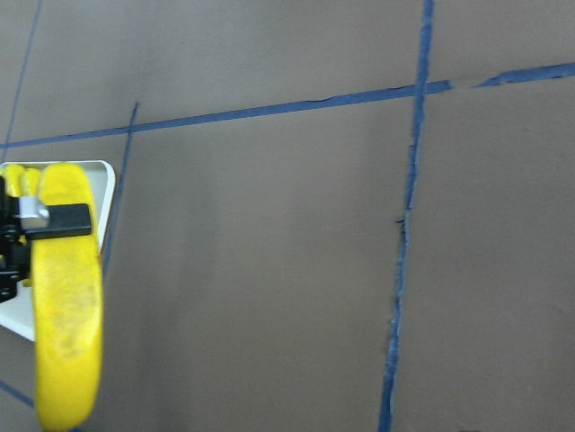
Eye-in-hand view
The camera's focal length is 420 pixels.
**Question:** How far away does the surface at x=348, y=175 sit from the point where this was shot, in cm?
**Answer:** roughly 37.4 cm

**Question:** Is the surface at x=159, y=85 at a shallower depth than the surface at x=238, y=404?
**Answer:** no

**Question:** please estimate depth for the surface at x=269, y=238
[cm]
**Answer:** roughly 41.1 cm

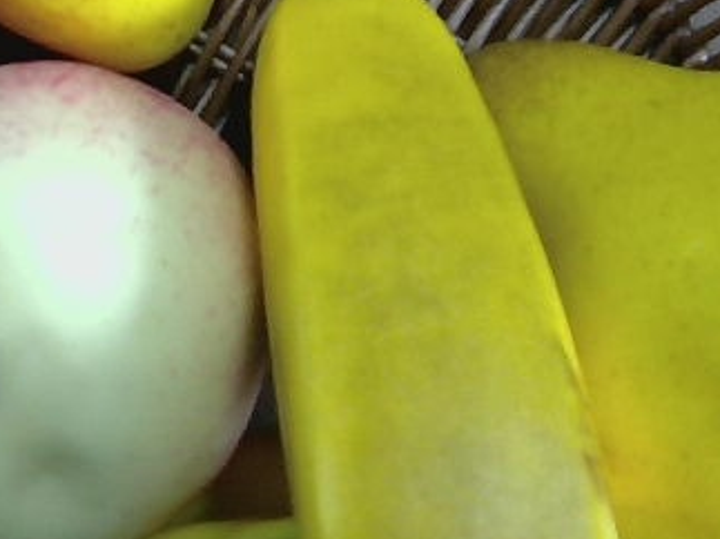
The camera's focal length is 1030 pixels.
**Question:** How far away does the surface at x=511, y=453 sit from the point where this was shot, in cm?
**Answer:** roughly 12.6 cm

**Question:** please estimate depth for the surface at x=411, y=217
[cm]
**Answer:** roughly 14.0 cm

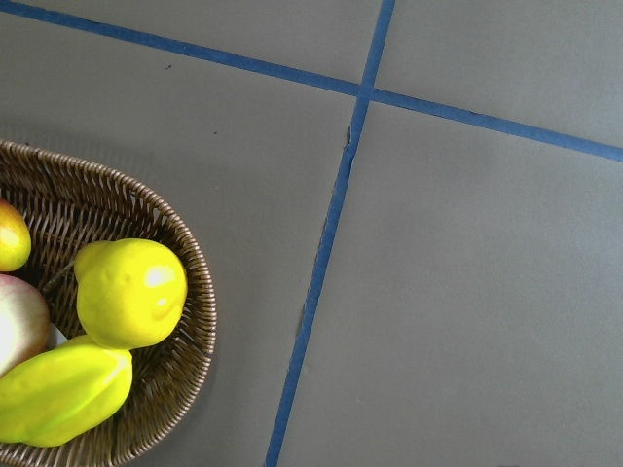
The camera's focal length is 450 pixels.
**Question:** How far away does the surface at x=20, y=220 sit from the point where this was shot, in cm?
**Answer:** roughly 33.8 cm

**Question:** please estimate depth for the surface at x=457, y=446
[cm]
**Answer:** roughly 36.6 cm

